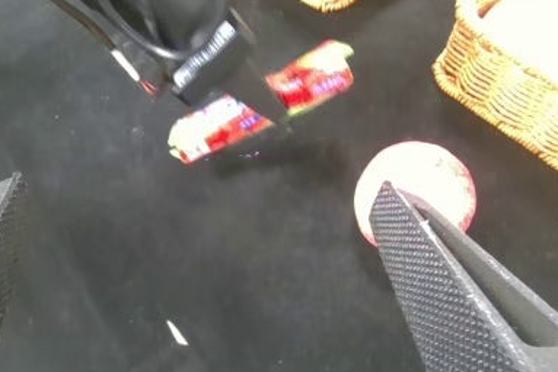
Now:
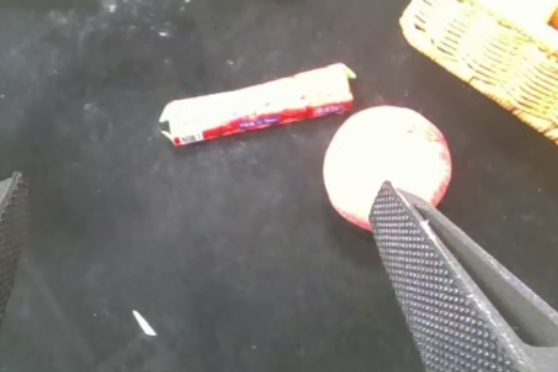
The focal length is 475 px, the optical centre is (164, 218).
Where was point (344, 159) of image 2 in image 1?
[375, 188]
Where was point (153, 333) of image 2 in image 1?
[185, 342]
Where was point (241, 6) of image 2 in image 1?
[282, 47]
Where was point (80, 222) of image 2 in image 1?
[122, 235]
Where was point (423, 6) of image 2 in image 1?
[454, 54]
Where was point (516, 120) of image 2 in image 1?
[542, 163]
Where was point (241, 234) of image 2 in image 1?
[273, 254]
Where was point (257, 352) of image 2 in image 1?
[283, 366]
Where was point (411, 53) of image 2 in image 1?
[442, 97]
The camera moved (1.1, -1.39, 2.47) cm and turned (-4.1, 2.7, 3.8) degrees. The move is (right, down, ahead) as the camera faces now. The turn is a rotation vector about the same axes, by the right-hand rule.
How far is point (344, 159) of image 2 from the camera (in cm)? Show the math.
Match in image 1: (375, 188)
Lens distortion: small
Corrected for the turn = (375, 188) rotated by (4.1, -2.7, -3.8) degrees = (347, 142)
Parallax in y = 142 − 159 = -17 px
Pixels from centre = 142 − 218 = -76 px
Depth = (focal length × move down − pixels from centre × move ahead) / parallax = (475 × (-1.39) − (-76) × 2.47) / (-17) = (-660.25 − (-187.72)) / (-17) = -472.53 / (-17) = 27.8 cm
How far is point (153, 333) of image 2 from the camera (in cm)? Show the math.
Match in image 1: (185, 342)
Lens distortion: small
Corrected for the turn = (185, 342) rotated by (4.1, -2.7, -3.8) degrees = (169, 305)
Parallax in y = 305 − 333 = -28 px
Pixels from centre = 305 − 218 = 87 px
Depth = (focal length × move down − pixels from centre × move ahead) / parallax = (475 × (-1.39) − 87 × 2.47) / (-28) = (-660.25 − 214.89) / (-28) = -875.14 / (-28) = 31.3 cm
